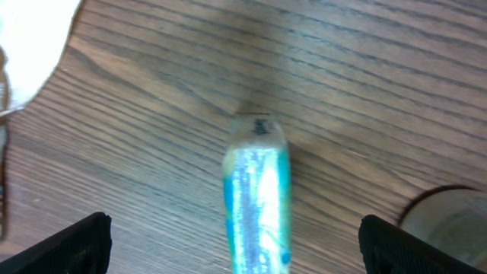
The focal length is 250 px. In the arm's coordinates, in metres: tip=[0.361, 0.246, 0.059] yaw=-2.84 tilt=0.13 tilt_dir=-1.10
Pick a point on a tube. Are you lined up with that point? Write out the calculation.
Tube: pixel (257, 175)
Where the gripper would land: (241, 209)
Offset right in the image ~ 0.006 m
Offset up in the image ~ 0.016 m
Image right, in the arm's axes = (cos(yaw), sin(yaw)) = (cos(-2.84), sin(-2.84)) = (-0.955, -0.297)
Image up, in the arm's axes = (-sin(yaw), cos(yaw)) = (0.297, -0.955)
Move = offset right * image right + offset up * image up = 0.006 * (-0.955, -0.297) + 0.016 * (0.297, -0.955) = (-0.001, -0.017) m
New position = tip + move = (0.361, 0.246) + (-0.001, -0.017) = (0.360, 0.229) m
Length of the move = sqrt((-0.001)**2 + (-0.017)**2) = 0.017 m
Lined up (within 0.02 m)? 0.017 < 0.02, so yes
